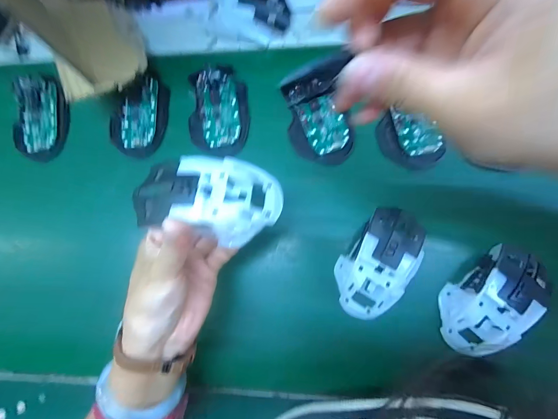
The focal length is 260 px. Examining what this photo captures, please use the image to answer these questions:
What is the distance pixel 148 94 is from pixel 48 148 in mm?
148

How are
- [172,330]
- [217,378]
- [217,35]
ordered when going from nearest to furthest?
[172,330], [217,378], [217,35]

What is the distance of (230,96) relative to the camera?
0.326 meters

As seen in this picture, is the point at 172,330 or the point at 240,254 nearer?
the point at 172,330

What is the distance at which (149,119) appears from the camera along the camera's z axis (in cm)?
33.4

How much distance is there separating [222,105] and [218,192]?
0.180 metres

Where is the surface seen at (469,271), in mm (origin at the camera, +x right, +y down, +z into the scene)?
(198, 64, 272)

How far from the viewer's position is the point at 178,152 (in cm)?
32.9

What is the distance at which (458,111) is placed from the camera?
4.24 inches

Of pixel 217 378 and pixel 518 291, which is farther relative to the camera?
pixel 217 378

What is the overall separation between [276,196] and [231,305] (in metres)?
0.172

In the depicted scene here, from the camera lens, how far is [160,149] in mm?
332

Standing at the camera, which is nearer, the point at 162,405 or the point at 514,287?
the point at 162,405

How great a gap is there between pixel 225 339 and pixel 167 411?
95mm

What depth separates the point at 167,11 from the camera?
36.3 centimetres

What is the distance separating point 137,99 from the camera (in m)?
0.336

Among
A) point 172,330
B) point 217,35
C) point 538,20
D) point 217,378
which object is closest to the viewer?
point 538,20

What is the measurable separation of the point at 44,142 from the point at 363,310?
442 millimetres

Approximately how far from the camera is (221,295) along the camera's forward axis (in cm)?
31.2

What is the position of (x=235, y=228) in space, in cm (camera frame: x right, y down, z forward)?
(-3.2, 1.4, 19.5)

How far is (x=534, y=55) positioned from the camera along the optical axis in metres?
0.091

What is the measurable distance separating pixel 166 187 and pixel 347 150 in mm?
208

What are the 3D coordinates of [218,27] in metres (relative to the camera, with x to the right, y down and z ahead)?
(-0.079, -0.239, 0.346)
